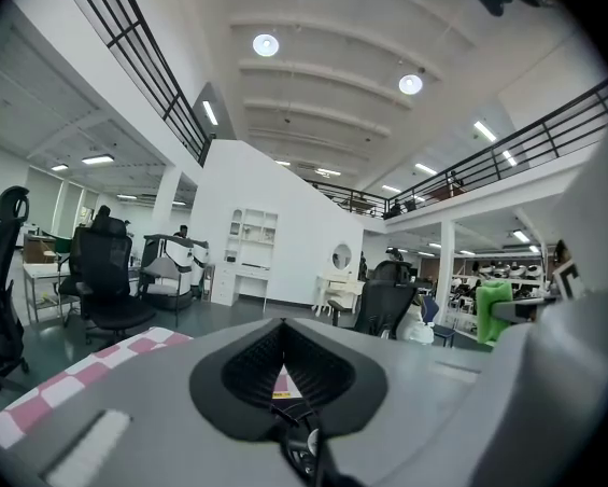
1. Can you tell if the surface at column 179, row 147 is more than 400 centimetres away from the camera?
no
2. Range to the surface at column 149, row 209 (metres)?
Its depth is about 4.071 metres.
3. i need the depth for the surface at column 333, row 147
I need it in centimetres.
I'd say 631.9 centimetres.
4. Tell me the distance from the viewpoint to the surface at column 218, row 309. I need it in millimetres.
Approximately 2327 millimetres.
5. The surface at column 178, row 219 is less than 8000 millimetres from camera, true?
yes
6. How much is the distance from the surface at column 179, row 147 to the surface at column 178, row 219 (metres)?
Best guess: 3.203 metres.
